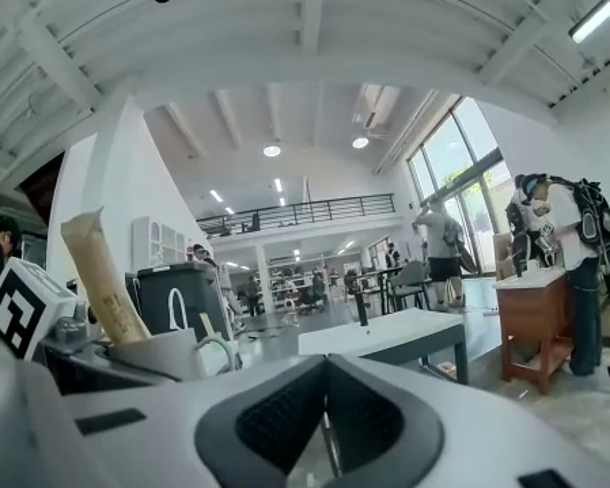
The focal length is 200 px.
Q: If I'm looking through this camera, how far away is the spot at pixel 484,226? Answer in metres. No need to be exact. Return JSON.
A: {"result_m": 3.8}
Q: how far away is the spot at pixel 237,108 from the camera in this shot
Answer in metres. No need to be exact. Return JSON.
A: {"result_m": 5.6}
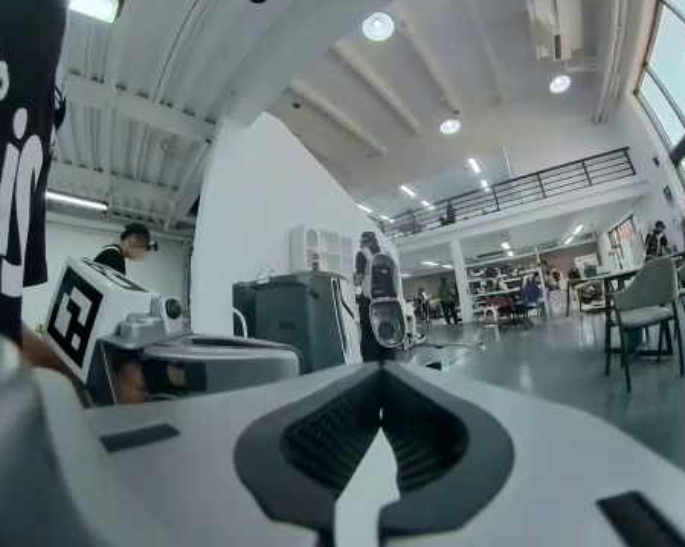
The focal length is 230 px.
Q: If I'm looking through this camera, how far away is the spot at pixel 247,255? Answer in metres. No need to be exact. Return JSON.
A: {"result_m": 2.5}
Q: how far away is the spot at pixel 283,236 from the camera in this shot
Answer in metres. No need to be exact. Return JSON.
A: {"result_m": 3.0}
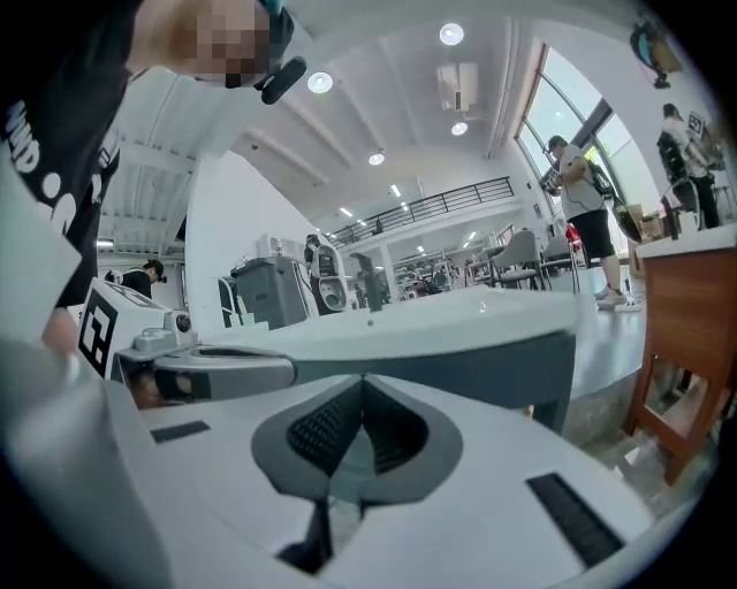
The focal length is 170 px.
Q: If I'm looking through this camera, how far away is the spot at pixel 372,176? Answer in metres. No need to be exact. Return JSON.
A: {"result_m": 6.2}
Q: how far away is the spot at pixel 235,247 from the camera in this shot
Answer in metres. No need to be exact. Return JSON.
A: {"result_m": 2.1}
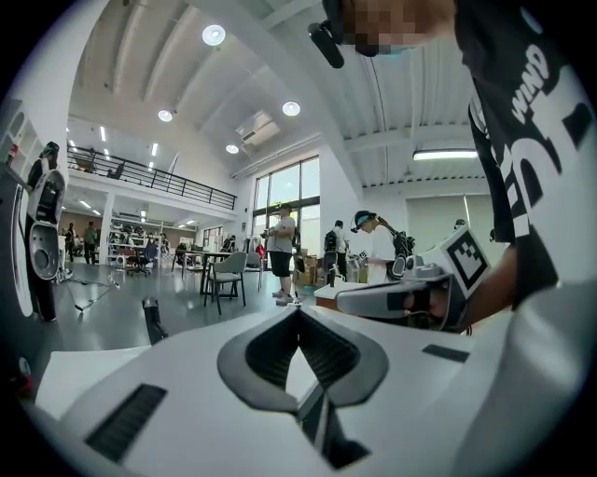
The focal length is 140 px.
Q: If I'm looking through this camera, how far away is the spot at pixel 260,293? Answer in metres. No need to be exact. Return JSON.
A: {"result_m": 2.6}
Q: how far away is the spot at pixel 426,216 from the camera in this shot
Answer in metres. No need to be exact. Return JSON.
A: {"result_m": 2.8}
